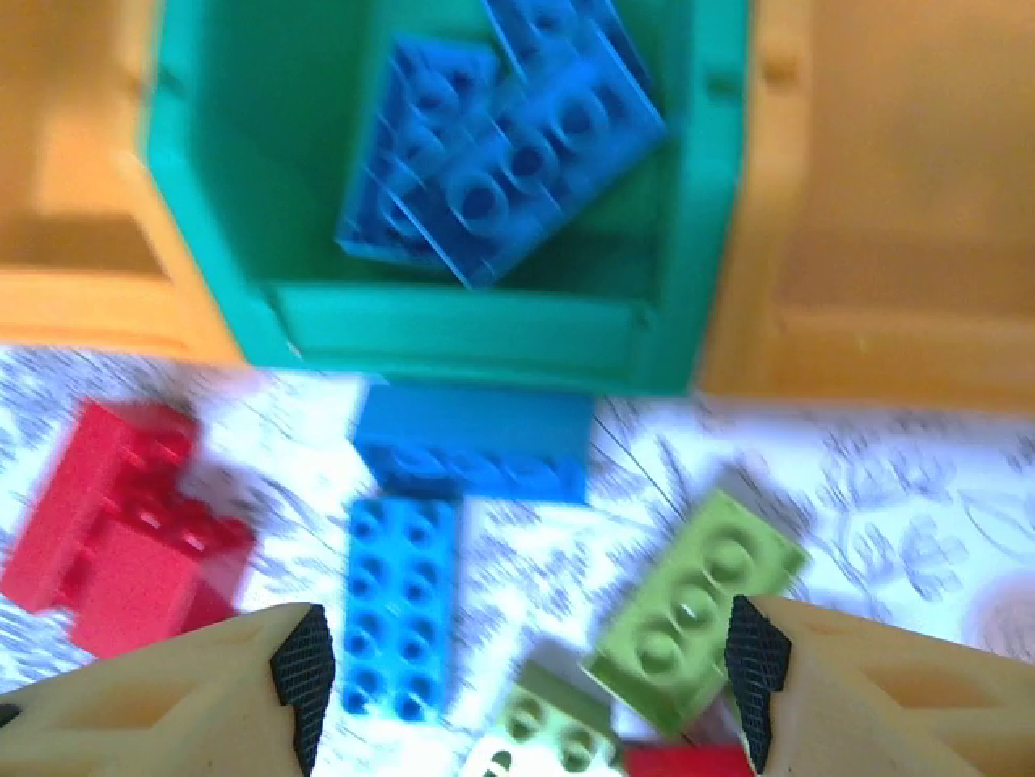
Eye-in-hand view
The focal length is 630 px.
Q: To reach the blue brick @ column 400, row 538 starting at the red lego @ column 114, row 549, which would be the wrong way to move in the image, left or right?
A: left
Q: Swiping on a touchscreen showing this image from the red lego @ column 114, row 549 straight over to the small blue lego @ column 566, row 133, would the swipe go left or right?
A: right
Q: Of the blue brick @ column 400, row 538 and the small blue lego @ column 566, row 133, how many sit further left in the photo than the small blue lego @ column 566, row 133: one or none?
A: one
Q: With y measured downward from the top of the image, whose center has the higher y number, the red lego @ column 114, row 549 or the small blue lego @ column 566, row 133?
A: the red lego
